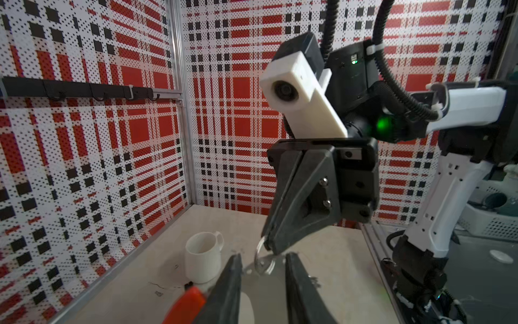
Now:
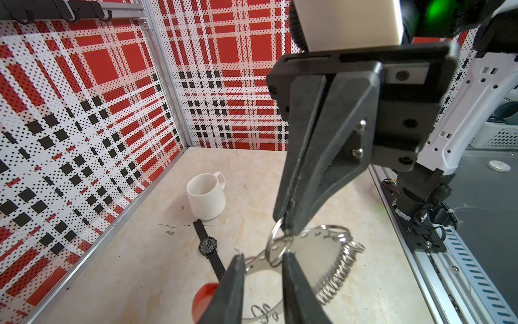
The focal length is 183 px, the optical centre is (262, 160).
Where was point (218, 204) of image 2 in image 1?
[213, 267]
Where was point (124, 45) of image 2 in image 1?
[160, 116]
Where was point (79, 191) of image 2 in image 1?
[83, 236]
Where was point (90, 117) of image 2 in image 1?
[116, 169]
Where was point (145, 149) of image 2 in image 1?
[153, 202]
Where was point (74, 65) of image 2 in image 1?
[119, 128]
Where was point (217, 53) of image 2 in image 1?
[233, 128]
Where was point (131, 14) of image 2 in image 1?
[172, 96]
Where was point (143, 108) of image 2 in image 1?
[161, 165]
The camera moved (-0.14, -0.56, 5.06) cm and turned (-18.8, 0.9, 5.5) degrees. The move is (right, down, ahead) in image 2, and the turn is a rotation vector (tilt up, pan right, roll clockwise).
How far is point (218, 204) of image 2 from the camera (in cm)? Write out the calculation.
In image 1: (213, 267)
Lens distortion: small, but non-square pixels can throw off triangulation
Depth by eye ≈ 48.7 cm
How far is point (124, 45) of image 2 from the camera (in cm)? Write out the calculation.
In image 1: (160, 116)
Lens distortion: small, but non-square pixels can throw off triangulation
Depth by eye ≈ 53.2 cm
